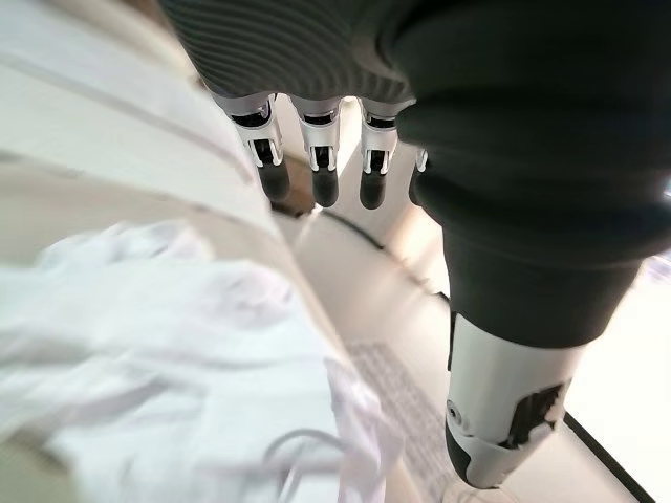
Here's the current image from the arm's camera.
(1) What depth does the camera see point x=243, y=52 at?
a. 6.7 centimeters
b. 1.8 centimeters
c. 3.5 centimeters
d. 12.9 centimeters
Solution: a
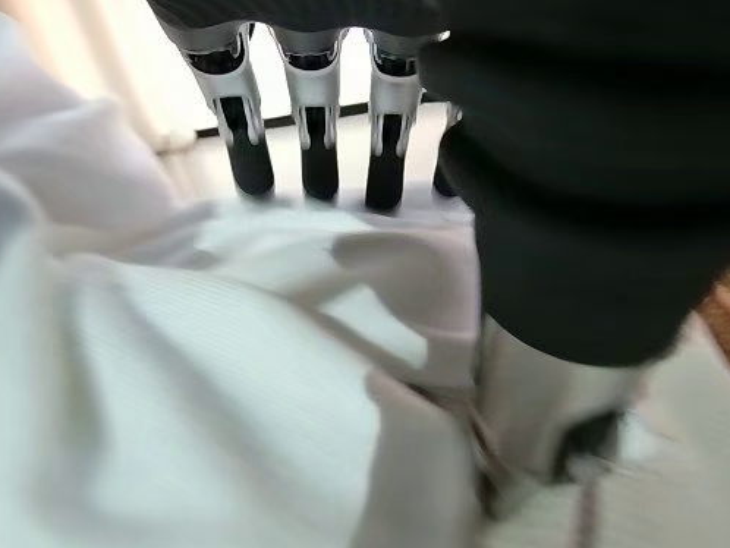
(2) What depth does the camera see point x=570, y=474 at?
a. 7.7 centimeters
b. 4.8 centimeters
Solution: a
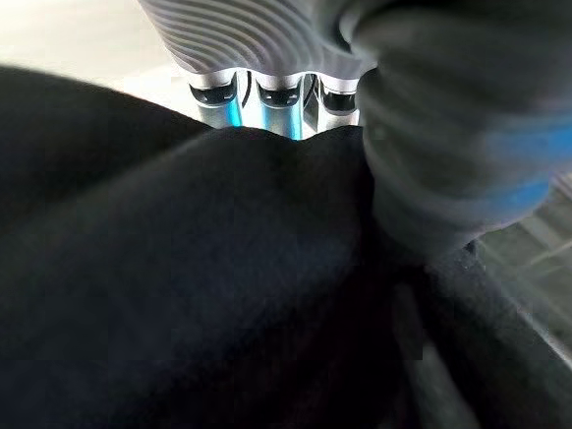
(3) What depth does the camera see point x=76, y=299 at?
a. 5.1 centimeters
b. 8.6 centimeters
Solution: a
